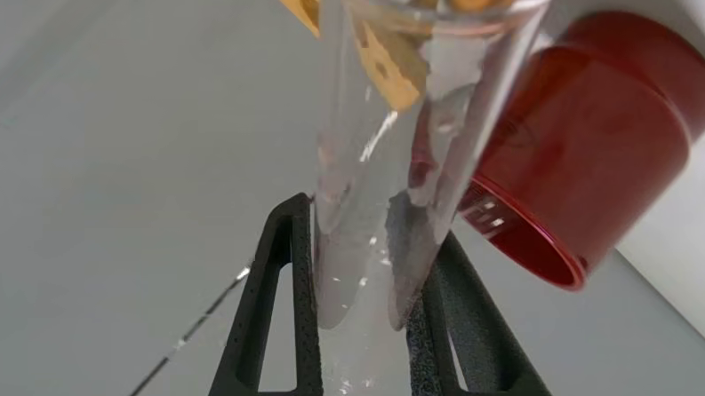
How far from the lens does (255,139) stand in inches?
16.28

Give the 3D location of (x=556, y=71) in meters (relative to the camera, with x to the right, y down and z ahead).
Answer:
(0.077, -0.048, 0.229)

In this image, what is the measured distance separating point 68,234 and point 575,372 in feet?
1.298

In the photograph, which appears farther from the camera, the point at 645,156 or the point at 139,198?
the point at 139,198

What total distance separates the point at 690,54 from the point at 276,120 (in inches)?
10.35

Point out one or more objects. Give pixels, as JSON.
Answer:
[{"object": "tube", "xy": [383, 142]}]

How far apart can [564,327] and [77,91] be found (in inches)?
15.74

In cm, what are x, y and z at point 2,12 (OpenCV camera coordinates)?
(-24.2, -12.9, 38.5)

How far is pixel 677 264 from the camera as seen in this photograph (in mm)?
386

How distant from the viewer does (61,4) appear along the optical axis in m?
0.390

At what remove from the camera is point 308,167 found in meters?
0.420

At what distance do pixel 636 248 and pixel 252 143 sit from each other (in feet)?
0.927

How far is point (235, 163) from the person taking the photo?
41.2 cm

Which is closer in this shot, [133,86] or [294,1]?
[294,1]

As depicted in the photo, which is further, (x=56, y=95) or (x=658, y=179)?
(x=56, y=95)

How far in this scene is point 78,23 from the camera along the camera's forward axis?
39.2 centimetres

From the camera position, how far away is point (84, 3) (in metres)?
0.393

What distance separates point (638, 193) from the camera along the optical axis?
22.0 centimetres
